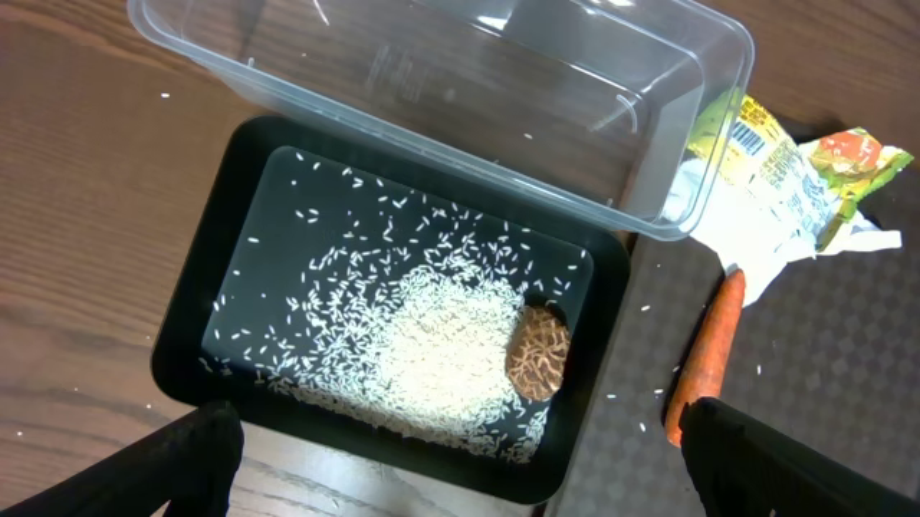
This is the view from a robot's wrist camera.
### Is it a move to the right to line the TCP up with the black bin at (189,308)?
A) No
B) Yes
A

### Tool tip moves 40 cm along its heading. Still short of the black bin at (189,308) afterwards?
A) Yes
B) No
B

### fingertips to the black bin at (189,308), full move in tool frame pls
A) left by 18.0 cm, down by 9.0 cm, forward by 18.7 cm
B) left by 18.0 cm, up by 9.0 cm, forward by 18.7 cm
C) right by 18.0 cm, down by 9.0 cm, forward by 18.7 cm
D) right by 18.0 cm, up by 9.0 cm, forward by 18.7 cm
A

